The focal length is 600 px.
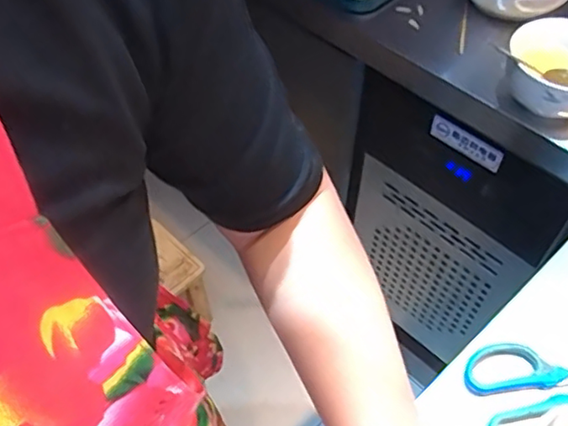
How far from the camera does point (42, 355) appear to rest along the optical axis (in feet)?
0.64

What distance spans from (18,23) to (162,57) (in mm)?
54

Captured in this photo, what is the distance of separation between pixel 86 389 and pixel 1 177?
3.25 inches

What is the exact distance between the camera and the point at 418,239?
102.5cm

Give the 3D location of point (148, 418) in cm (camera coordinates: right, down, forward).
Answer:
(-5.6, 8.6, 24.1)

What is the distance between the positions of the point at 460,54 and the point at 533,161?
0.17 meters

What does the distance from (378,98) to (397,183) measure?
15.5 cm

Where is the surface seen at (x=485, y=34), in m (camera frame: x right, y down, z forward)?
(0.275, -0.240, 0.835)

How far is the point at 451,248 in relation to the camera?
980 mm

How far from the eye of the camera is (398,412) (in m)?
0.33

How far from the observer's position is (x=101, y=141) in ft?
0.67

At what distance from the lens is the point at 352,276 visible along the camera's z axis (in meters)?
0.38

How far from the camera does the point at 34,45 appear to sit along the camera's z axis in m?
0.18

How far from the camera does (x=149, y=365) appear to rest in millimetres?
230

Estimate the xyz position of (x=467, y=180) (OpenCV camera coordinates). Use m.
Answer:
(0.264, -0.044, 0.866)

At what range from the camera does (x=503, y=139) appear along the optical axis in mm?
771
